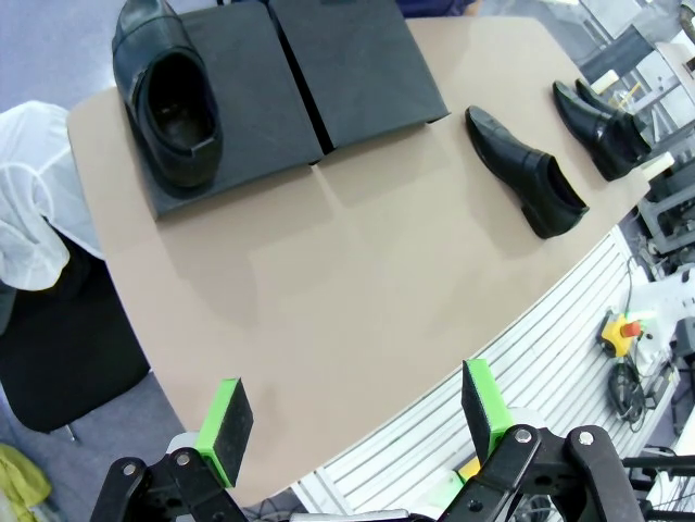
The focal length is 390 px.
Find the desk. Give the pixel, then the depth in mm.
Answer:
(358, 295), 512 mm

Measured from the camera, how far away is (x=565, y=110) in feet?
2.50

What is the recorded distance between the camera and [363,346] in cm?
49.5

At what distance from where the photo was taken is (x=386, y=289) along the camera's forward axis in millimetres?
525

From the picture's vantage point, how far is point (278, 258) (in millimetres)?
491

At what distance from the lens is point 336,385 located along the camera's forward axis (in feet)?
1.55

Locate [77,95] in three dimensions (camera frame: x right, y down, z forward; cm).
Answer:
(-117.9, -75.0, 131.0)

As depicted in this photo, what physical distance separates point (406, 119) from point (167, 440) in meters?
1.21

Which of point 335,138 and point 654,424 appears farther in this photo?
point 654,424

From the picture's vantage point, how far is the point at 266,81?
0.45 meters

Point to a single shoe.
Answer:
(523, 170)

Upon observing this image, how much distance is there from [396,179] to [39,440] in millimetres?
1428

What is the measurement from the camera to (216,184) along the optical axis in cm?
41.9

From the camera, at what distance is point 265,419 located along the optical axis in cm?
43.5

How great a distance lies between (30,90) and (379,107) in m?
1.75

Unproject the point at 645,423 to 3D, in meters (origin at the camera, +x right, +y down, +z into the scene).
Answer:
(0.812, 0.426, 0.795)

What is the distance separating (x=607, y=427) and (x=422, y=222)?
2.347ft

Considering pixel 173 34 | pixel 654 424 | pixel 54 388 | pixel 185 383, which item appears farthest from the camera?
pixel 654 424

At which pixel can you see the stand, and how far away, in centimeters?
[358, 65], 50.6 centimeters

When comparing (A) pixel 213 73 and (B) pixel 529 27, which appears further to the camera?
(B) pixel 529 27
